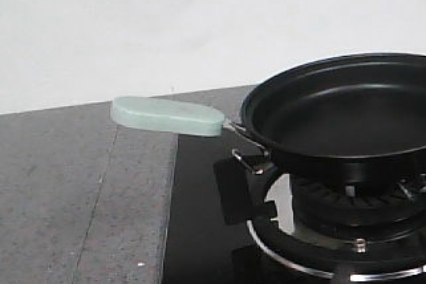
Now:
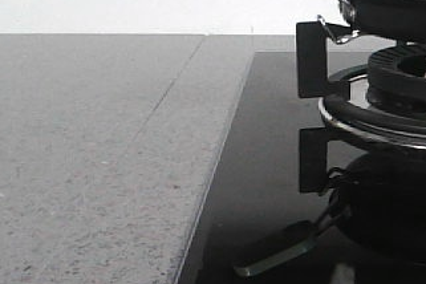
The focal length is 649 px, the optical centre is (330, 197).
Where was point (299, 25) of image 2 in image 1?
[216, 164]
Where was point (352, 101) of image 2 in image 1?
[279, 219]
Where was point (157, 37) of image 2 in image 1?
[75, 113]
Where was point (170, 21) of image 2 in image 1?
[86, 93]
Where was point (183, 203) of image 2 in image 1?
out of view
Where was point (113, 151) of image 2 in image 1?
out of view
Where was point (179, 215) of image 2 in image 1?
out of view
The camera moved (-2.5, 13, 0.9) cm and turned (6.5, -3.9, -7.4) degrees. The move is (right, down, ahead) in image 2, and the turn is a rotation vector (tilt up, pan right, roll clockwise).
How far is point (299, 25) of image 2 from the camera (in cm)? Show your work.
Match in image 1: (216, 164)
Lens distortion: small
With the camera's turn undone = (216, 164) rotated by (-6.5, 3.9, 7.4) degrees = (261, 226)
Parallax in y = 226 − 25 = 201 px
Pixels from centre = 226 − 197 = 29 px
Depth = (focal length × move down − pixels from centre × move ahead) / parallax = (649 × 13 − 29 × 0.9) / 201 = (8437 − 26.1) / 201 = 8410.9 / 201 = 41.8 cm
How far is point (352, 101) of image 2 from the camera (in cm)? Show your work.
Match in image 1: (279, 219)
Lens distortion: small
With the camera's turn undone = (279, 219) rotated by (-6.5, 3.9, 7.4) degrees = (316, 289)
Parallax in y = 289 − 101 = 188 px
Pixels from centre = 289 − 197 = 92 px
Depth = (focal length × move down − pixels from centre × move ahead) / parallax = (649 × 13 − 92 × 0.9) / 188 = (8437 − 82.8) / 188 = 8354.2 / 188 = 44.4 cm
